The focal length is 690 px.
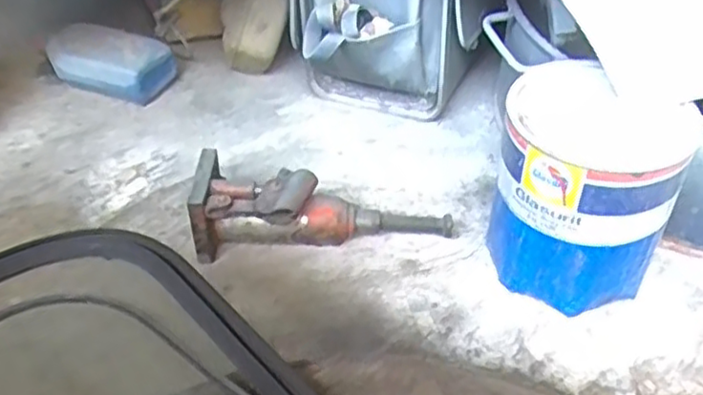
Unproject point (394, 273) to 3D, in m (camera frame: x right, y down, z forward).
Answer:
(0.046, 0.082, 0.754)

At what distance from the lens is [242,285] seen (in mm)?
736

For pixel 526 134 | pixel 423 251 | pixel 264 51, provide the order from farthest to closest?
pixel 264 51 → pixel 423 251 → pixel 526 134

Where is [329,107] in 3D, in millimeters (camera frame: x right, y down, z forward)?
(-31, -126, 970)

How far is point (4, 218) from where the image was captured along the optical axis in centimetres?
85.2

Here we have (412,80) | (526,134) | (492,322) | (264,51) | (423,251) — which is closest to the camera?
(526,134)

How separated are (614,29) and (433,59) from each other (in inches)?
10.95

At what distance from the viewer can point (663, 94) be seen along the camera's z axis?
624 mm

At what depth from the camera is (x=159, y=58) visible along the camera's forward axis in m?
1.01

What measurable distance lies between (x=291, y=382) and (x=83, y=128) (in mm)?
660

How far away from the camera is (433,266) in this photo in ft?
2.47

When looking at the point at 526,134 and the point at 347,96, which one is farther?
the point at 347,96

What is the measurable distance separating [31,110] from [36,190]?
19.1cm

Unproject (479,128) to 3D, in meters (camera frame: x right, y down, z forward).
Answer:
(0.175, -0.095, 0.953)

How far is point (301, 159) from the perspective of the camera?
91.2cm

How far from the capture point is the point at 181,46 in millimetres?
1030

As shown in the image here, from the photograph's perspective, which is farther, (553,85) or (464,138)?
(464,138)

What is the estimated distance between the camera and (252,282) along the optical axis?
0.74m

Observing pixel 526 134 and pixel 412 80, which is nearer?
pixel 526 134

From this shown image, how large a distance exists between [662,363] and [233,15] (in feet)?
2.31

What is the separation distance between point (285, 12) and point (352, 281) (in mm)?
405

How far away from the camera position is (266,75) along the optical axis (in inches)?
41.20

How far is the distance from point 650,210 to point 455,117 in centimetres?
39.6
